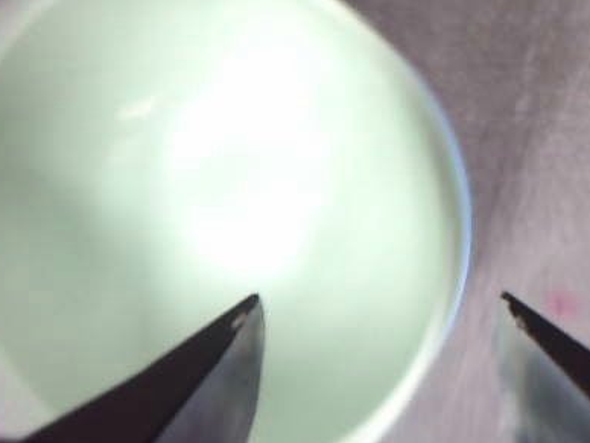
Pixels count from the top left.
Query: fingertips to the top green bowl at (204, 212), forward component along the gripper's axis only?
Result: About 10 cm.
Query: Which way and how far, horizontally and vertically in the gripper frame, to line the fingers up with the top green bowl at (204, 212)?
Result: You'd move 6 cm left and 2 cm down.
